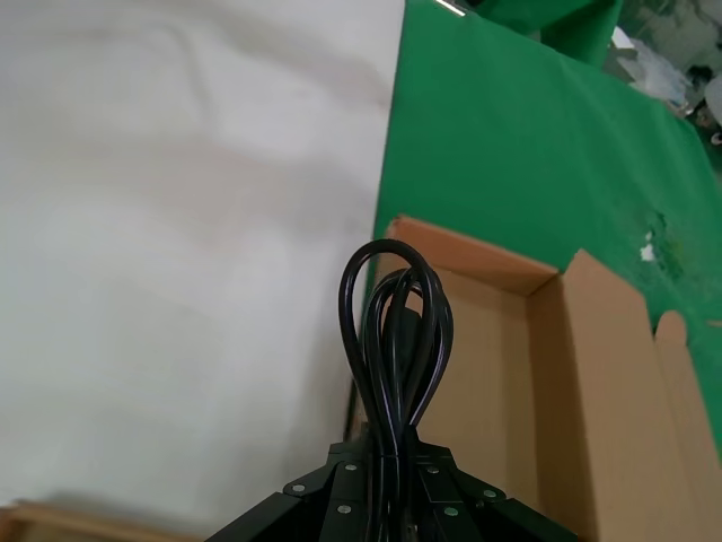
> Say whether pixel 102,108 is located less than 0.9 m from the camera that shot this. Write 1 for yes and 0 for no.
1
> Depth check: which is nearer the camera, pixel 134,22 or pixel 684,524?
pixel 684,524
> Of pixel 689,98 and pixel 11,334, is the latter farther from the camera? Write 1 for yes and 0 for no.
0
